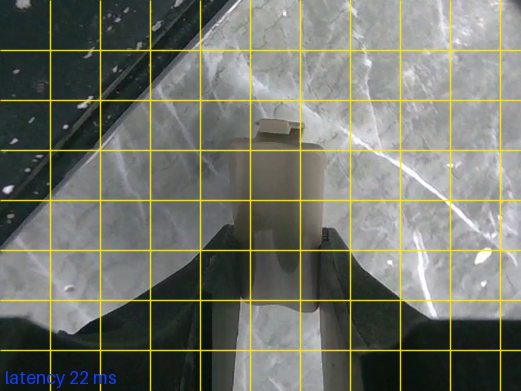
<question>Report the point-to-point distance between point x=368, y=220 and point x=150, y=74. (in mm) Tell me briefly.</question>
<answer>About 89 millimetres apart.</answer>
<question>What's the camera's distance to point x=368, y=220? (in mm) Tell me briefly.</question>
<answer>171 millimetres, roughly.</answer>
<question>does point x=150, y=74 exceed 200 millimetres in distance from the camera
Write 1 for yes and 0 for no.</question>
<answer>0</answer>
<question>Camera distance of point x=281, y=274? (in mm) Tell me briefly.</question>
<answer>129 millimetres, roughly.</answer>
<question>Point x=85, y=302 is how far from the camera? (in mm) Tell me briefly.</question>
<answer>About 185 millimetres from the camera.</answer>
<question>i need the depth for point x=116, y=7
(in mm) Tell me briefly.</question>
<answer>128 millimetres from the camera.</answer>
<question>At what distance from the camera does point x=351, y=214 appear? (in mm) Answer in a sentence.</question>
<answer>I'd estimate 169 millimetres.</answer>
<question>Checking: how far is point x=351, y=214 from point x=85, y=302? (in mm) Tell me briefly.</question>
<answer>Roughly 105 millimetres in a straight line.</answer>
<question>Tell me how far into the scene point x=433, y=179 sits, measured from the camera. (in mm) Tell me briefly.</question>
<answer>Looks like 163 millimetres.</answer>
